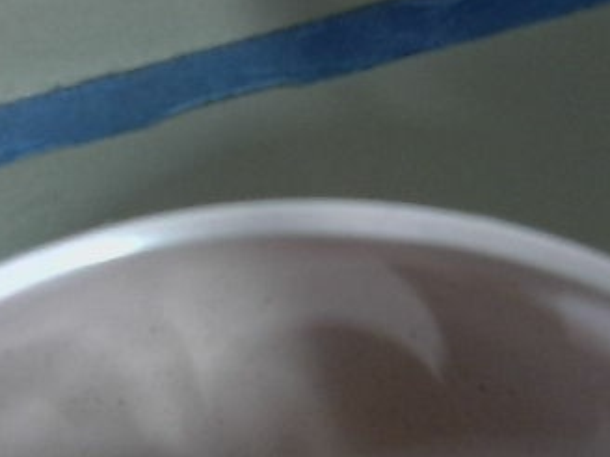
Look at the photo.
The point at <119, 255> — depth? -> 13.8 cm or so.
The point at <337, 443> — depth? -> 14.9 cm or so.
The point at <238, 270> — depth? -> 14.2 cm or so.
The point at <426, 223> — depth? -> 14.3 cm or so.
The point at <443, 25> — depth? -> 15.1 cm or so.
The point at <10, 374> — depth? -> 13.2 cm or so.
